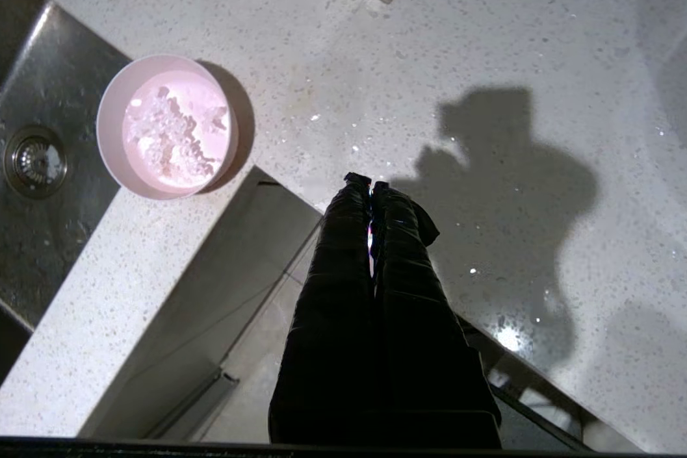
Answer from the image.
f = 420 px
> open gripper how much for the bowl at <167, 127>? In millimetres, please. Digits only.
119
> depth of the steel sink at <20, 184>
In millimetres, please. Digits only.
682
> Estimate how far the bowl at <167, 127> lies from the steel sink at <20, 184> in the physical scene. In millimetres, please. Digits only.
472
